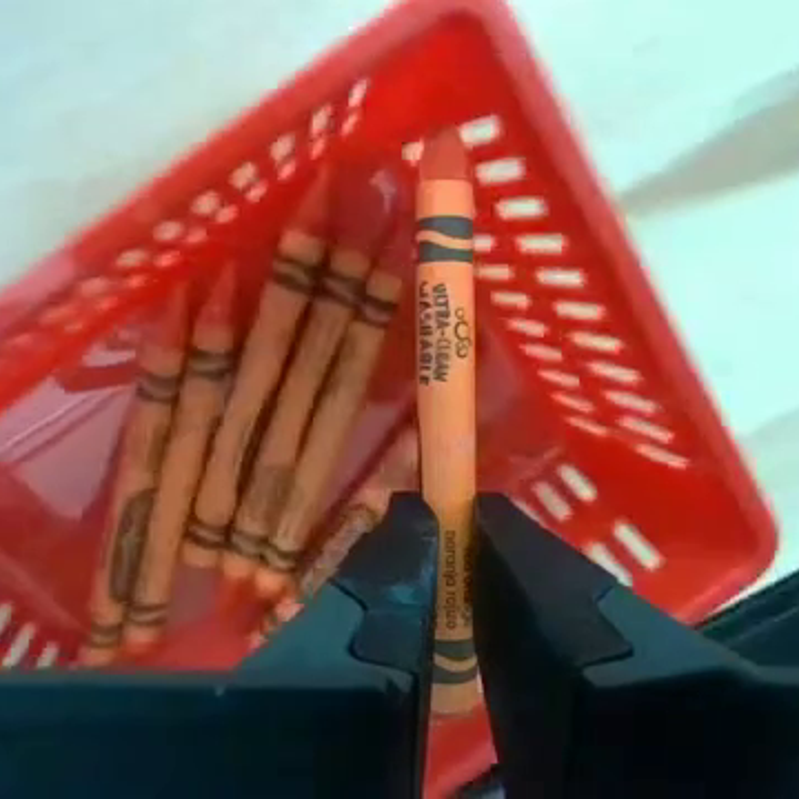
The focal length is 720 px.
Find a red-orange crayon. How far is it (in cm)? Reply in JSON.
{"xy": [444, 187], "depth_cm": 10.0}
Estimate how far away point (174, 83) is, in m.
0.142
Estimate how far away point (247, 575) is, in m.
0.173
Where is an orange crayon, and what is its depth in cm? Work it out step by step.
Pixel: (287, 289)
Opposite edges: (197, 567), (325, 175)
Span in pixels = √((325 - 197)² + (567 - 175)²) = 412 px
Physical span ≈ 9.4 cm
Distance from the camera = focal length · physical span / span in pixels = 720 · 9.4 / 412 = 16.4 cm
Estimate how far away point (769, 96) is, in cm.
16.7
